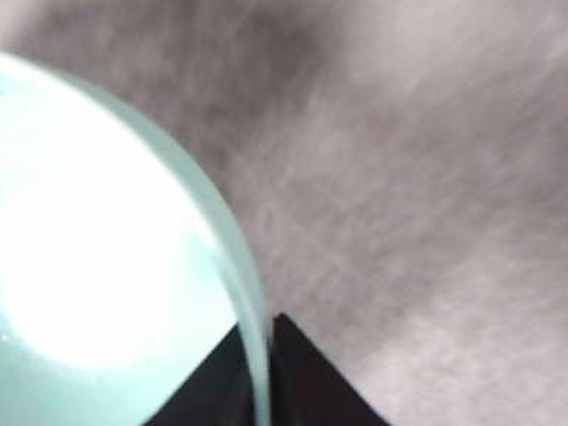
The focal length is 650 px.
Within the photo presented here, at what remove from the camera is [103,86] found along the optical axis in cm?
15.8

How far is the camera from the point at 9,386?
15.9cm

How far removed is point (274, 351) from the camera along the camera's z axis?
108 millimetres

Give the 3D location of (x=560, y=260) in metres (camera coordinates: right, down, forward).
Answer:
(0.063, 0.011, 0.154)

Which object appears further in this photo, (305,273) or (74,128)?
(305,273)

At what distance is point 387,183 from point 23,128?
8.2cm

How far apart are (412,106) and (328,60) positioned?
0.86 inches

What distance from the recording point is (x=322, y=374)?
0.099m

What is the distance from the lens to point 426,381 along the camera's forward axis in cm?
16.6

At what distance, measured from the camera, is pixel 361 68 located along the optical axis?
149 millimetres

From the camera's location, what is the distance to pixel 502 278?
0.514 feet

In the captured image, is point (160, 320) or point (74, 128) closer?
point (74, 128)

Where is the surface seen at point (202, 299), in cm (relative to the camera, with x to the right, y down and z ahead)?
(-1.9, 2.0, 15.2)

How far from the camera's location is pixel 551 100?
145 millimetres

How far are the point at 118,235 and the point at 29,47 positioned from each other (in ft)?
0.172

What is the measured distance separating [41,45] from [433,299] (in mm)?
114

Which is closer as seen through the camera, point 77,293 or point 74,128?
point 74,128

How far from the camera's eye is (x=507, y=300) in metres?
0.158

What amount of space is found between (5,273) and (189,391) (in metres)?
0.083

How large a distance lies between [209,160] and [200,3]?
0.122ft

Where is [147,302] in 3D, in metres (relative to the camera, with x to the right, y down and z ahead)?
(-0.033, 0.021, 0.157)
